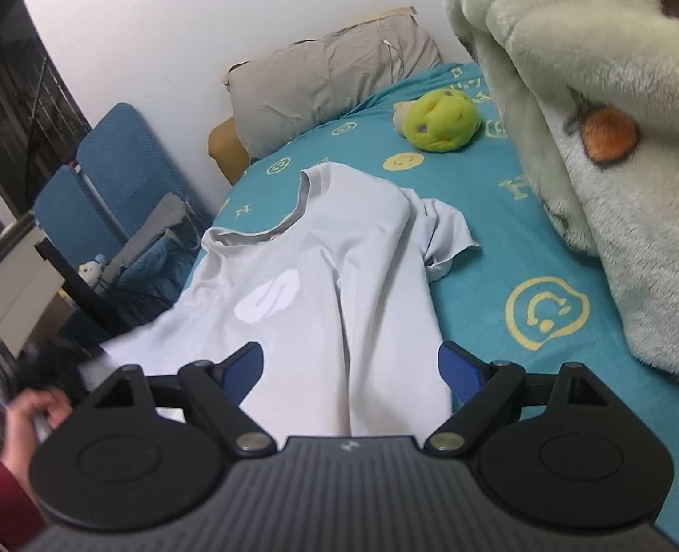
Prompt: Is the fluffy green blanket @ column 613, row 170 further back in the scene than the grey pillow @ column 328, row 77? Answer yes or no.
Response: no

Prompt: Please tell me the depth of the spot at column 83, row 245 as seen from the camera.
Response: 118.2cm

Prompt: i need the depth for the green plush toy @ column 439, row 121
Response: 46.0cm

Prompt: Estimate depth: the bed @ column 502, row 241.
Response: 29.2cm

Prompt: Okay, how far behind the pale grey T-shirt @ column 346, row 277 does the spot at column 230, row 70 sit?
Response: 61.1cm

Prompt: Work out how far the spot at column 339, row 113 is from the camera's viewpoint.
Response: 88.4cm

Prompt: Work out which of the spot at column 413, row 175 and the spot at column 409, row 229 is closer to the camera.
Response: the spot at column 409, row 229

